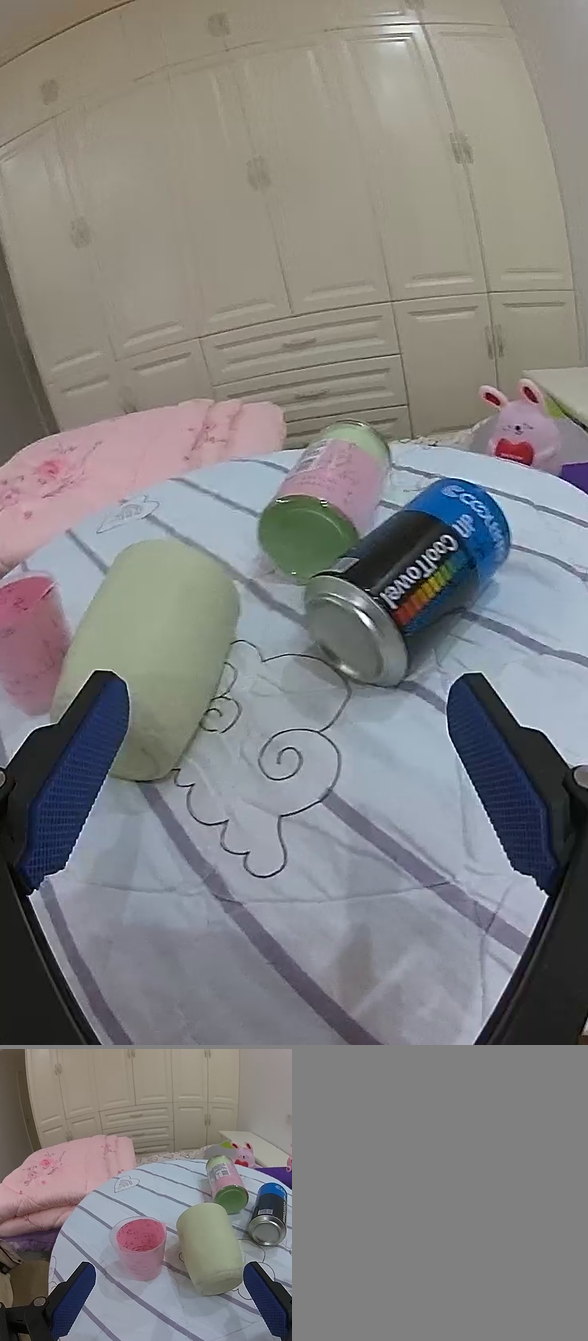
**What's the camera's distance to the blue-black can located at (269, 1218) (mm)? A rough figure will do. Answer in JSON.**
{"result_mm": 215}

**Which sits in front relative to the camera, the green-lidded jar located at (226, 1184) or the point at (83, 1321)? Answer in JSON.**
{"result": "point at (83, 1321)"}

**camera to the green cup located at (208, 1249) distance pls
Measure in mm. A rough figure will do. Answer in JSON.**
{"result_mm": 187}

**Which is the far one, the folded pink quilt located at (61, 1183) or the round worktop located at (160, 1334)? Answer in JSON.**
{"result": "folded pink quilt"}

**What's the range from the camera to the point at (108, 1230) (mm)? A rough figure will do. Answer in JSON.**
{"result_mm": 315}

